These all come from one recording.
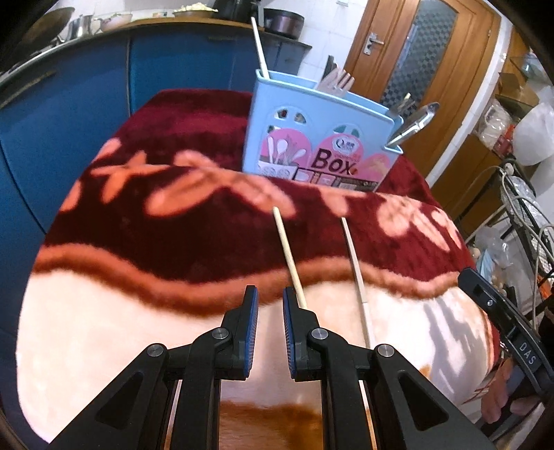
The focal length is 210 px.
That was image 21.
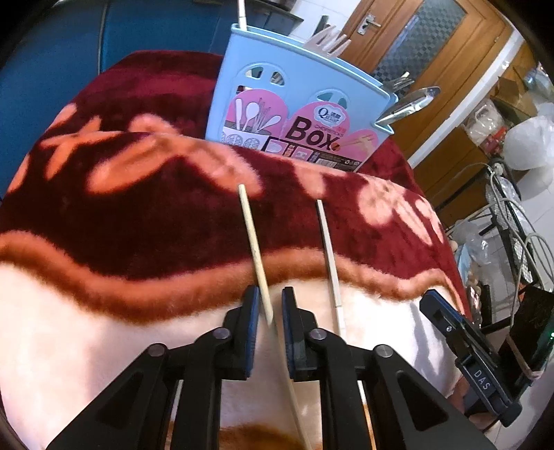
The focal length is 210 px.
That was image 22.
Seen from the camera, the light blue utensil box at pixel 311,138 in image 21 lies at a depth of 19.4 centimeters.
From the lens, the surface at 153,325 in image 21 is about 11.3 centimeters away.
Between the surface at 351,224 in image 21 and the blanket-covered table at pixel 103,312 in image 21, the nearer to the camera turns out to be the blanket-covered table at pixel 103,312 in image 21.
